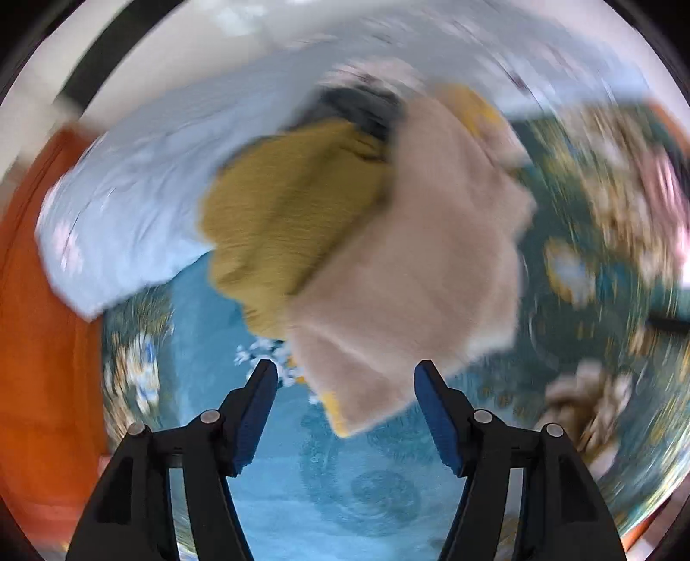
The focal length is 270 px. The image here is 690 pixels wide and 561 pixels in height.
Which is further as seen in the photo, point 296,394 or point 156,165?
point 156,165

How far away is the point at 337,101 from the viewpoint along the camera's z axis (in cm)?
29.2

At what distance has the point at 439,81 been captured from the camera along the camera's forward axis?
0.334 m

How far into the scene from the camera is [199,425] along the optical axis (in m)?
0.070

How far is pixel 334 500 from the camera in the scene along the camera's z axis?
0.930 ft

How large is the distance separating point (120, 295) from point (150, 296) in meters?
0.144

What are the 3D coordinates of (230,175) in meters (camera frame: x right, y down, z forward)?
(-0.126, -0.133, 0.254)

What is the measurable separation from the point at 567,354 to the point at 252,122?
0.739m

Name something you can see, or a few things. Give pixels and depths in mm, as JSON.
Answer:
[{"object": "mustard garment", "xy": [276, 207], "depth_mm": 245}]

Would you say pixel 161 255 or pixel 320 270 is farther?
pixel 161 255

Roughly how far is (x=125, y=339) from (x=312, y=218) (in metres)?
0.724

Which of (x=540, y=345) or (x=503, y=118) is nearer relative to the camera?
(x=540, y=345)

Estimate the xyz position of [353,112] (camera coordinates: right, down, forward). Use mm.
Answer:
(13, -242, 291)

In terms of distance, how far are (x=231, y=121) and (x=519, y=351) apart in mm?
787

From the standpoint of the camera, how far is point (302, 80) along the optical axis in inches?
19.70

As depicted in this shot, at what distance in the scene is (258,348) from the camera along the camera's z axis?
1.307 feet

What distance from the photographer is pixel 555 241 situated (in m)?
0.266

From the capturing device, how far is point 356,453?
0.297m
